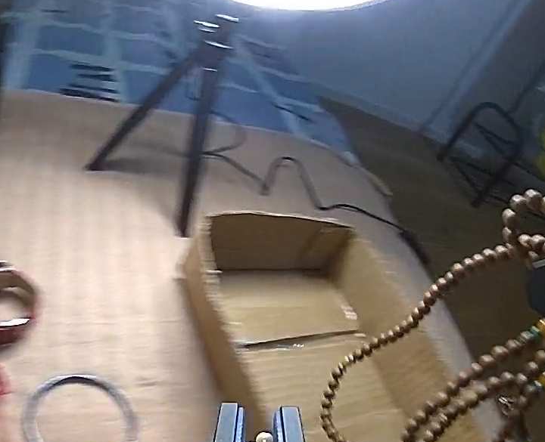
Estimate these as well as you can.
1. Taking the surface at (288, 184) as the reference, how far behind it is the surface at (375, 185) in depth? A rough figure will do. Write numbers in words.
Thirteen centimetres.
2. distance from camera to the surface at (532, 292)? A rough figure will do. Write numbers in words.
Fifteen centimetres.
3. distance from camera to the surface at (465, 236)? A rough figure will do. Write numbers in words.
One hundred fifty-three centimetres.
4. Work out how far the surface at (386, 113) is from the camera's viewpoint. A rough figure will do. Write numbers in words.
Two hundred eight centimetres.
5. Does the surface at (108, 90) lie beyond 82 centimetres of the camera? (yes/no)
No.
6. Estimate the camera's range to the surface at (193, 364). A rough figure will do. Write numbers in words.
Thirty-two centimetres.
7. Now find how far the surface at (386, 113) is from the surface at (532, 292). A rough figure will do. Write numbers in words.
Two hundred five centimetres.
